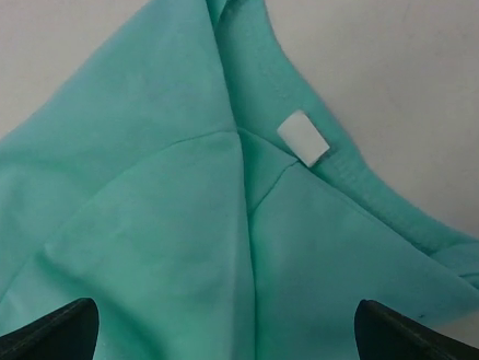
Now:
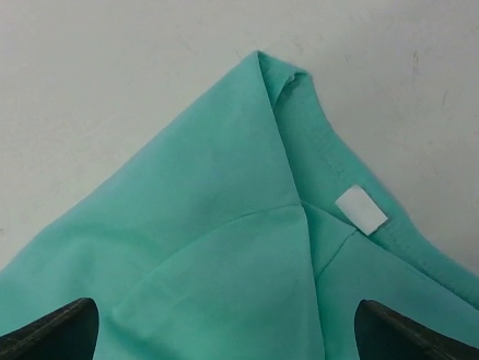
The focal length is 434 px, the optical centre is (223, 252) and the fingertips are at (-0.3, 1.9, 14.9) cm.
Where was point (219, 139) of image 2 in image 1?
[153, 60]
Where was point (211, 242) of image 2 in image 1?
[144, 172]
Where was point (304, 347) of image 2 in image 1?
[233, 285]
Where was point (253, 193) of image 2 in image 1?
[188, 119]
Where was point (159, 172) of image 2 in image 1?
[91, 96]
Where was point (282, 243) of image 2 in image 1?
[215, 173]
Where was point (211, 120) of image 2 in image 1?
[147, 40]
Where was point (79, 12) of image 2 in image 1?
out of view
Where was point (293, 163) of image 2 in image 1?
[235, 86]
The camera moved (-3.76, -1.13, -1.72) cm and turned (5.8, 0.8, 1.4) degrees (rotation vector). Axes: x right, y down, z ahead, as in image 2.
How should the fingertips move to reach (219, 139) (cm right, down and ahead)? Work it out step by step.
Same point in image 1: (153, 60)
Lens distortion: small
With the camera's turn undone = (153, 60) rotated by (-5.8, -0.8, -1.4) degrees = (146, 112)
Shift in x = 146 − 219 = -73 px
Pixels from centre = 146 − 223 = -77 px
Depth = (focal length × move right − pixels from centre × move ahead) ÷ shift = (434 × (-3.76) − (-77) × (-1.72)) ÷ (-73) = (-1631.84 − 132.44) ÷ (-73) = -1764.28 ÷ (-73) = 24.2 cm
Right of the camera = (x − centre x) × depth ÷ focal length = (219 − 223) × 24.2 ÷ 434 = -0.2 cm
Down from the camera = (y − centre y) × depth ÷ focal length = (139 − 252) × 24.2 ÷ 434 = -6.3 cm
From the fingertips = (right, down, depth) − fingertips = (-0.2, -6.3, 24.2) − (-0.3, 1.9, 14.9) = (0.1, -8.2, 9.3) cm
Between the fingers? no
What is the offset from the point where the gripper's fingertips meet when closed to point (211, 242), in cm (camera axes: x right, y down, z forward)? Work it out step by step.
Same point in image 1: (144, 172)
Lens distortion: small
With the camera's turn undone = (144, 172) rotated by (-5.8, -0.8, -1.4) degrees = (137, 219)
Shift in x = 137 − 211 = -74 px
Pixels from centre = 137 − 223 = -86 px
Depth = (focal length × move right − pixels from centre × move ahead) ÷ shift = (434 × (-3.76) − (-86) × (-1.72)) ÷ (-74) = (-1631.84 − 147.92) ÷ (-74) = -1779.76 ÷ (-74) = 24.1 cm
Right of the camera = (x − centre x) × depth ÷ focal length = (211 − 223) × 24.1 ÷ 434 = -0.7 cm
Down from the camera = (y − centre y) × depth ÷ focal length = (242 − 252) × 24.1 ÷ 434 = -0.6 cm
From the fingertips = (right, down, depth) − fingertips = (-0.7, -0.6, 24.1) − (-0.3, 1.9, 14.9) = (-0.4, -2.5, 9.2) cm
Between the fingers? no
